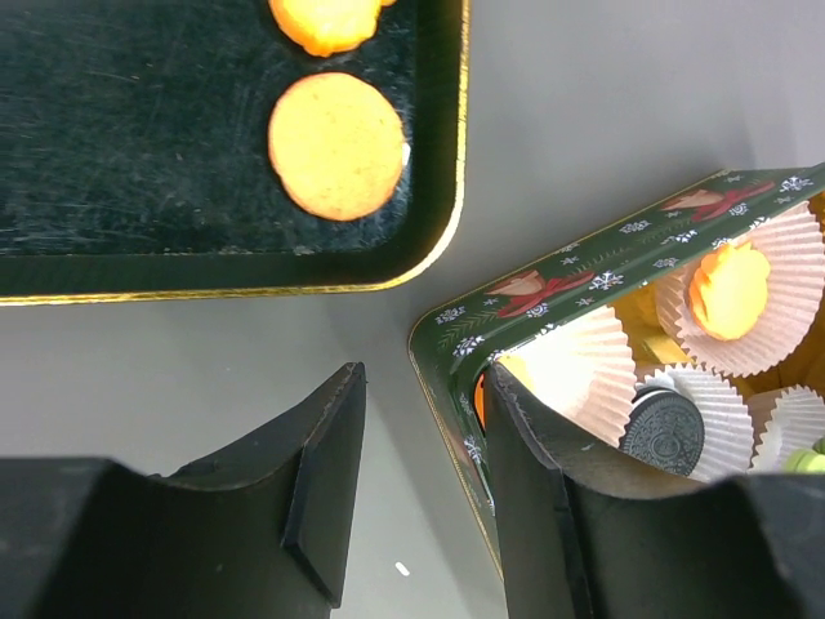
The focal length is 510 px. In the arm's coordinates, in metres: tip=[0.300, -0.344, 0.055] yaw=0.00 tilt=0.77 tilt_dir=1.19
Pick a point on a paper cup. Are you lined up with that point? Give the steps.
Paper cup: pixel (789, 239)
Where the gripper would land, going straight down: (388, 346)
Error right in the picture ~ 0.161 m
Error up in the picture ~ 0.037 m
Picture right, in the arm's axes = (cos(yaw), sin(yaw)) = (cos(0.00), sin(0.00)) = (1.000, 0.000)
Picture up, in the arm's axes = (-sin(yaw), cos(yaw)) = (0.000, 1.000)
Move = error right * picture right + error up * picture up = 0.161 * (1.000, 0.000) + 0.037 * (0.000, 1.000) = (0.161, 0.037) m
Goal = tip + move = (0.300, -0.344) + (0.161, 0.037) = (0.461, -0.307) m
Length of the move = sqrt(0.161**2 + 0.037**2) = 0.165 m
Lined up (within 0.02 m)? 0.165 >= 0.02, so no
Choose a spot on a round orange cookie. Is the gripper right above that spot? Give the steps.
Round orange cookie: pixel (337, 134)
Where the gripper would land, going straight down: (388, 346)
Error right in the picture ~ -0.019 m
Error up in the picture ~ 0.072 m
Picture right, in the arm's axes = (cos(yaw), sin(yaw)) = (cos(0.00), sin(0.00)) = (1.000, 0.000)
Picture up, in the arm's axes = (-sin(yaw), cos(yaw)) = (0.000, 1.000)
Move = error right * picture right + error up * picture up = -0.019 * (1.000, 0.000) + 0.072 * (0.000, 1.000) = (-0.019, 0.072) m
Goal = tip + move = (0.300, -0.344) + (-0.019, 0.072) = (0.281, -0.272) m
Length of the move = sqrt((-0.019)**2 + 0.072**2) = 0.074 m
Lined up (within 0.02 m)? 0.074 >= 0.02, so no
